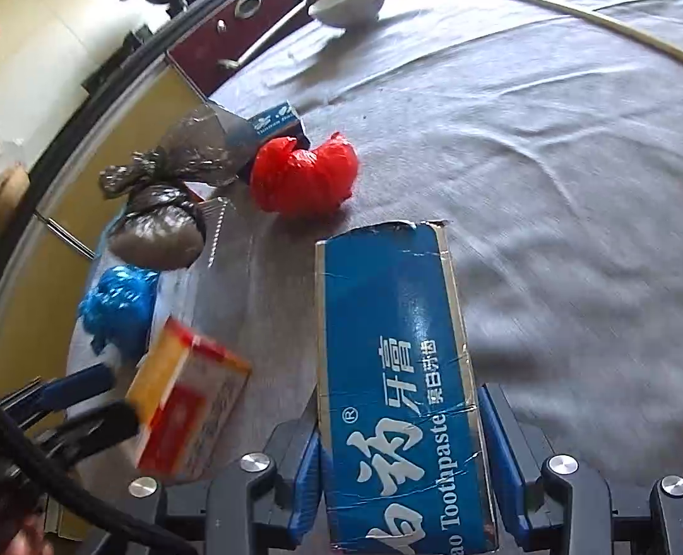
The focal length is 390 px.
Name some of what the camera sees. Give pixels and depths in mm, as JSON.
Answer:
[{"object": "blue toothpaste box", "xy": [398, 386], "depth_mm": 94}, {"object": "long thin stick", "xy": [589, 16], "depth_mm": 236}, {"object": "grey round table", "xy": [651, 221], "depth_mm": 135}]

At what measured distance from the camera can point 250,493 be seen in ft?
0.227

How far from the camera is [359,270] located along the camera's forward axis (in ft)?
0.368

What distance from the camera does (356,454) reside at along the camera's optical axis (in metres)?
0.089

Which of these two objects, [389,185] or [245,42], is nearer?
[389,185]

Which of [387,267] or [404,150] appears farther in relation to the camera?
[404,150]

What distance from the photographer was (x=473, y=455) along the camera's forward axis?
0.270ft

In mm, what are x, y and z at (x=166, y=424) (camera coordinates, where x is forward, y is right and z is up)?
(180, -94, -75)

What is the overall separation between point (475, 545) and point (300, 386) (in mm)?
134

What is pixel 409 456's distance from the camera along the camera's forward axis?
86mm

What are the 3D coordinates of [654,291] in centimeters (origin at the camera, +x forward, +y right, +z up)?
(12.1, 12.7, -0.5)

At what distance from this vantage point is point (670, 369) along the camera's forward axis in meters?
0.104

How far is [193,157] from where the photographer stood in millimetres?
231

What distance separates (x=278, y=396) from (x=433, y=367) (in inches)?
4.96

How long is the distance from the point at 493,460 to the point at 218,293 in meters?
0.238

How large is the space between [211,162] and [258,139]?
36 millimetres

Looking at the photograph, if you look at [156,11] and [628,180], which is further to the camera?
[156,11]

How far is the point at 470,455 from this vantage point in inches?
3.25
